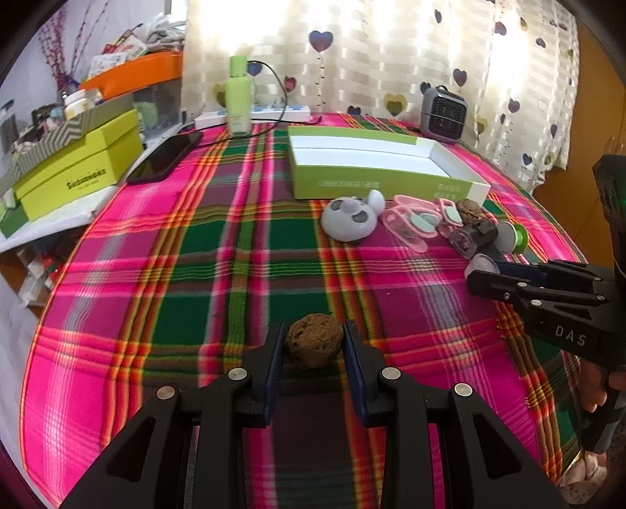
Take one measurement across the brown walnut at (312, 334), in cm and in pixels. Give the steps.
Physical span ≈ 2.6 cm
Opposite edges: (310, 313), (317, 367)
Span in the image = √((317 − 310)² + (367 − 313)²) = 54 px
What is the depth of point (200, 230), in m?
0.188
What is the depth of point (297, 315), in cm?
14.1
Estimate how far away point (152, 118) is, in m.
0.390
